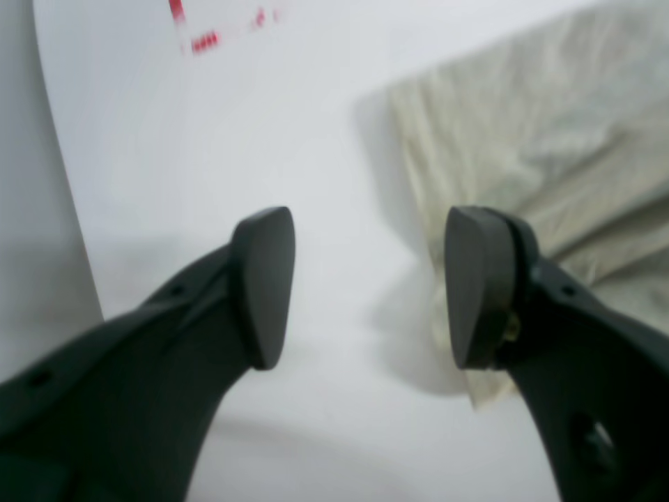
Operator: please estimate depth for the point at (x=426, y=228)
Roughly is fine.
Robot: 20 cm
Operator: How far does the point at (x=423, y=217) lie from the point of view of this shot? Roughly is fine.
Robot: 20 cm
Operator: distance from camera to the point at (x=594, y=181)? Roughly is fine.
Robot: 16 cm
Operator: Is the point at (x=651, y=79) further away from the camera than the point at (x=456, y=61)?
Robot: No
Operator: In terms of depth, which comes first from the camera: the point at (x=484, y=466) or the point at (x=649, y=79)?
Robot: The point at (x=649, y=79)
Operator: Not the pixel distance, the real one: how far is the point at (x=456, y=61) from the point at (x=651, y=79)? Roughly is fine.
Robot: 9 cm
